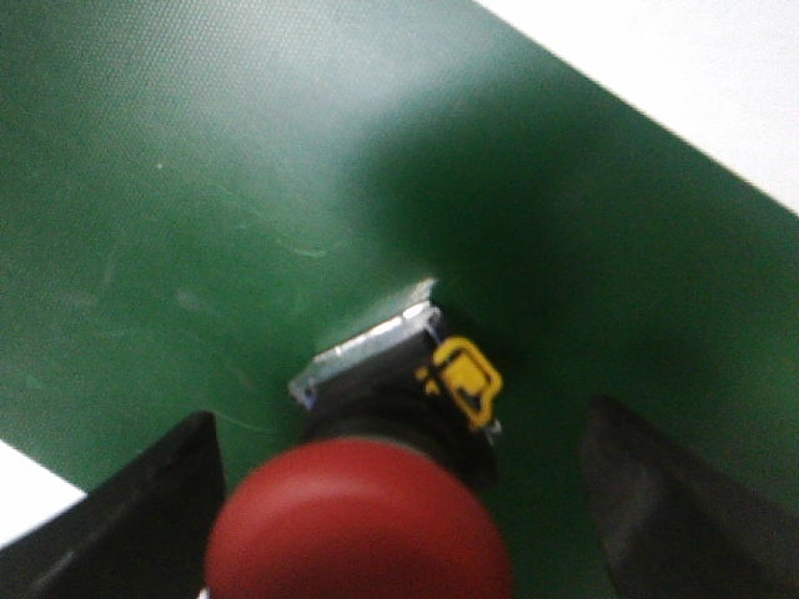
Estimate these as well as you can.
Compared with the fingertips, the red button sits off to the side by 9 mm left.
